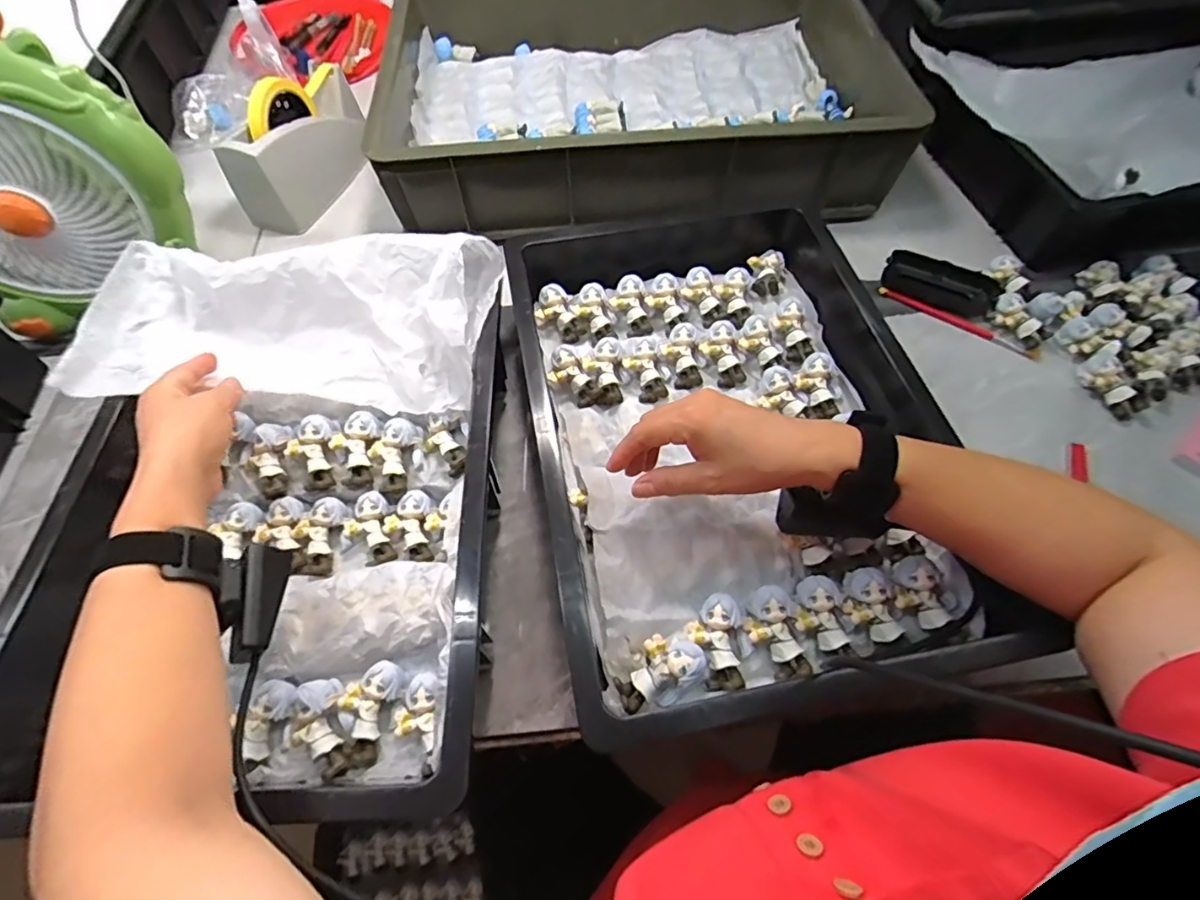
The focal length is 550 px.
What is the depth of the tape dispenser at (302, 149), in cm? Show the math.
Opposite edges: (277, 79), (277, 233)
Physical span ~ 18.9 cm
Span in the image = 233 - 79 = 154 px
Distance = focal length * physical span / span in the image = 550 * 18.9 / 154 = 67.5 cm
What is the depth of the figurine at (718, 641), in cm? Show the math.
Opposite edges: (714, 593), (717, 690)
Physical span ~ 6.8 cm
Span in the image = sqrt((717 - 714)**2 + (690 - 593)**2) = 97 px
Distance = focal length * physical span / span in the image = 550 * 6.8 / 97 = 38.6 cm
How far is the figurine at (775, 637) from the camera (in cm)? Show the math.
Opposite edges: (761, 586), (788, 677)
Physical span ~ 6.7 cm
Span in the image = sqrt((788 - 761)**2 + (677 - 586)**2) = 95 px
Distance = focal length * physical span / span in the image = 550 * 6.7 / 95 = 38.8 cm
